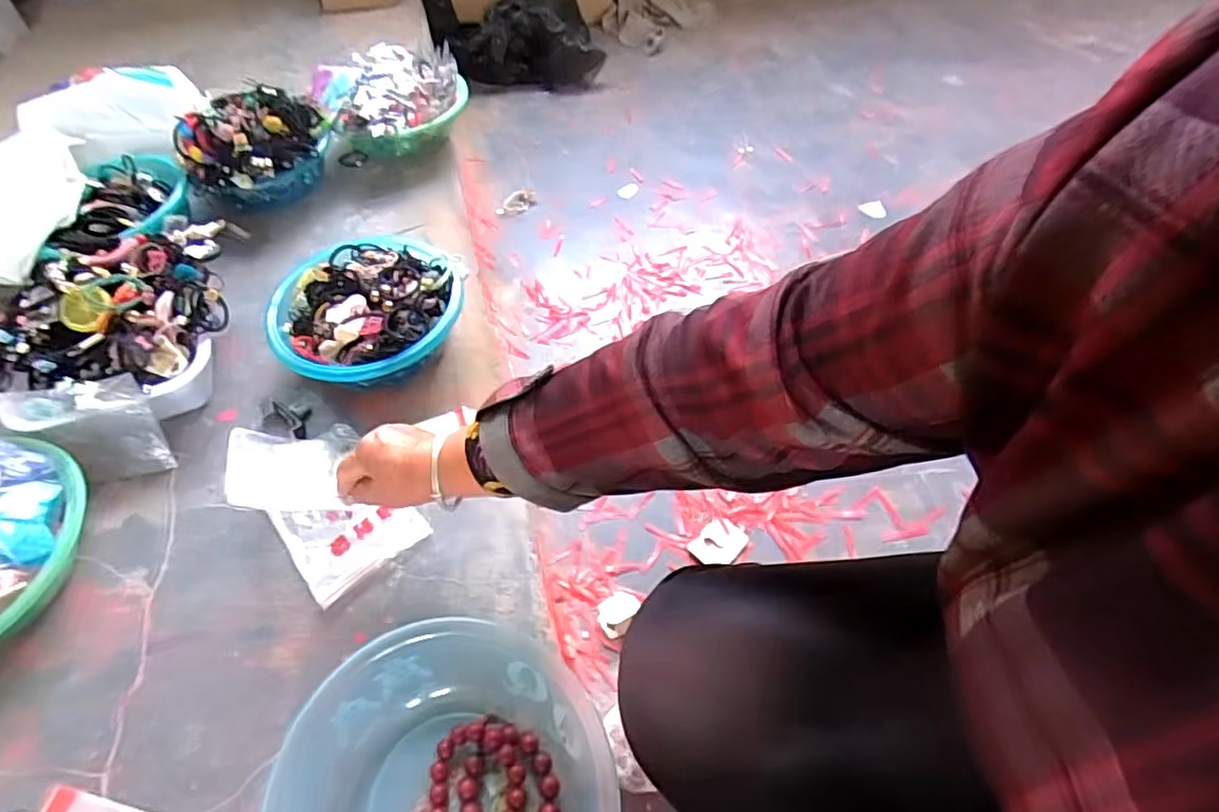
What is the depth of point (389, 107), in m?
0.98
